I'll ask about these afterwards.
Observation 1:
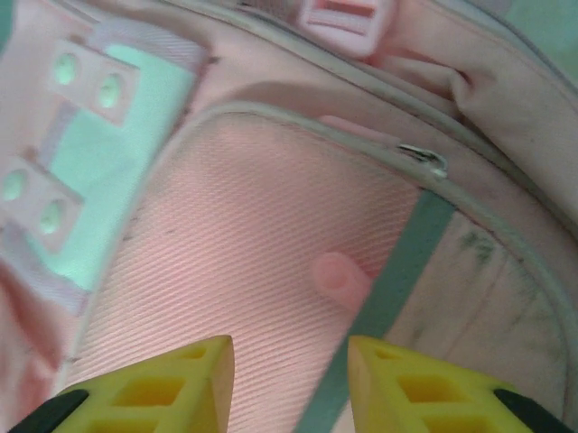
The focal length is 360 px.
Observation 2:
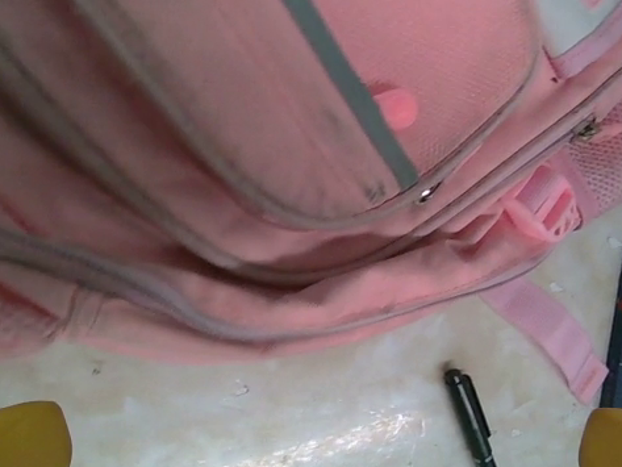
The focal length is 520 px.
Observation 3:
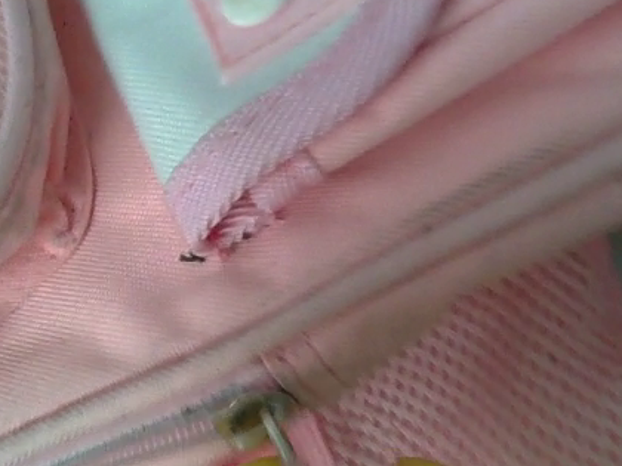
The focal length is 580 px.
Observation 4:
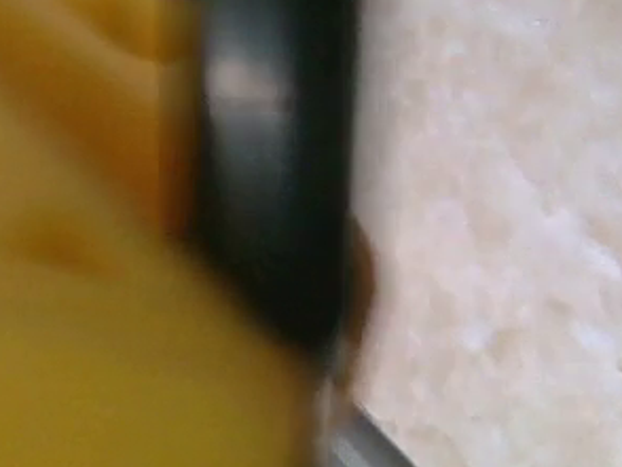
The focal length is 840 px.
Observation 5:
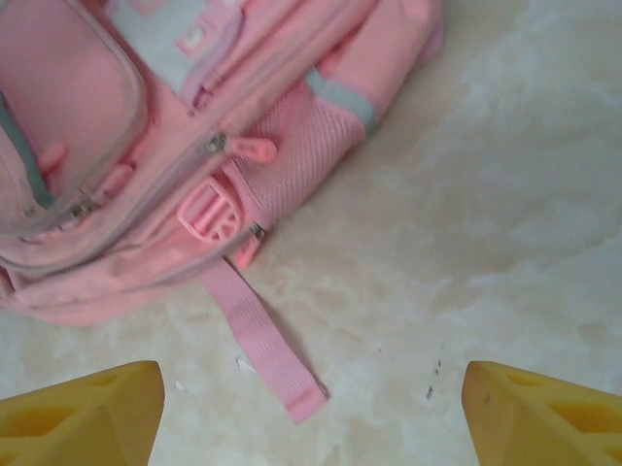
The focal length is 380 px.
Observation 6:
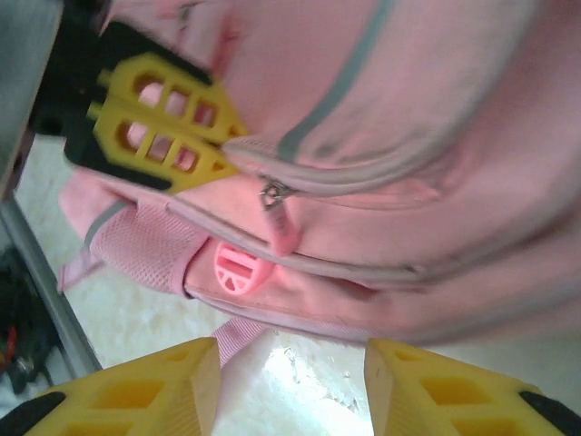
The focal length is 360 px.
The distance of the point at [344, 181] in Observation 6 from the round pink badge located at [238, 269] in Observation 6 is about 3.1 inches.
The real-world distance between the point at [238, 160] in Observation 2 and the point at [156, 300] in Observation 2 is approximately 1.9 inches.
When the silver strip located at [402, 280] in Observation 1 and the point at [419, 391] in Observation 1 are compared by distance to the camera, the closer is the point at [419, 391] in Observation 1.
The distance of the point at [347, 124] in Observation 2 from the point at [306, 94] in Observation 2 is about 0.7 inches.
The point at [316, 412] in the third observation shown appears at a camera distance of 4.9 inches.
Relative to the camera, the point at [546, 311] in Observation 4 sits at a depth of 11.5 inches.
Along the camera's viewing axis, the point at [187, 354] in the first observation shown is 3.1 inches out.
